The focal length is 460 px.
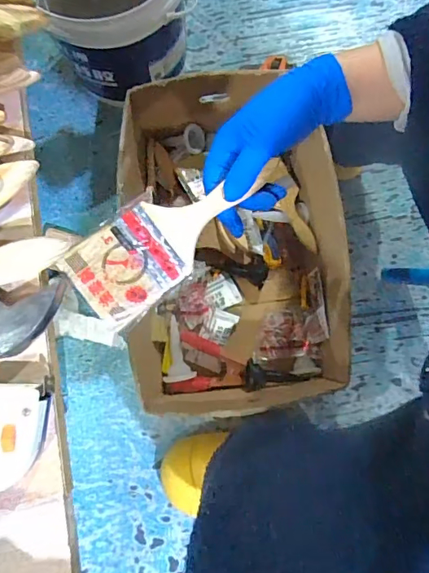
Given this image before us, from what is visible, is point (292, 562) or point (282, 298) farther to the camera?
point (282, 298)

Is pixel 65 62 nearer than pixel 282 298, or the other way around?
pixel 282 298

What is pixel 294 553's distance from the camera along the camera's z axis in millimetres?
352

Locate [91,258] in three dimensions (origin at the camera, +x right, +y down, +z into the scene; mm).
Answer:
(-90, -22, 338)

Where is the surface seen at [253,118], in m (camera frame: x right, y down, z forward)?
(0.031, -0.133, 0.347)

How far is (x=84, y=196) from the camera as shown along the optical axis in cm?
84.1

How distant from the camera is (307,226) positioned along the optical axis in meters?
0.740

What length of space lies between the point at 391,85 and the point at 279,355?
49.4 centimetres

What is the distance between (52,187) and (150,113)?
0.815 feet

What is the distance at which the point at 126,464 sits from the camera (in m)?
0.781

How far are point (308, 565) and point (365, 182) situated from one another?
63.8cm

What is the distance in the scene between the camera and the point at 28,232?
35.8cm

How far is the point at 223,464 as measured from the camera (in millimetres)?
463

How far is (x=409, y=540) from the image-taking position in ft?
1.135

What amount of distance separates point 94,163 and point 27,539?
67.0cm

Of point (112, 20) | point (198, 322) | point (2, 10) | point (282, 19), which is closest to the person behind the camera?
point (2, 10)

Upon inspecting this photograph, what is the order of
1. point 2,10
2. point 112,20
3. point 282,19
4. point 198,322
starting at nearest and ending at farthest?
1. point 2,10
2. point 112,20
3. point 198,322
4. point 282,19

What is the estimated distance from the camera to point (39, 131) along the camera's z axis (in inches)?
33.56

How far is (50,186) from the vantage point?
0.841 meters

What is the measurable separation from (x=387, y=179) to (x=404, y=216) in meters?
0.074

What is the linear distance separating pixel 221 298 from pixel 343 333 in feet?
0.781

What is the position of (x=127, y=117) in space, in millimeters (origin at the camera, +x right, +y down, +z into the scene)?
(-126, -245, 641)

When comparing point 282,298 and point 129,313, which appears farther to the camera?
point 282,298
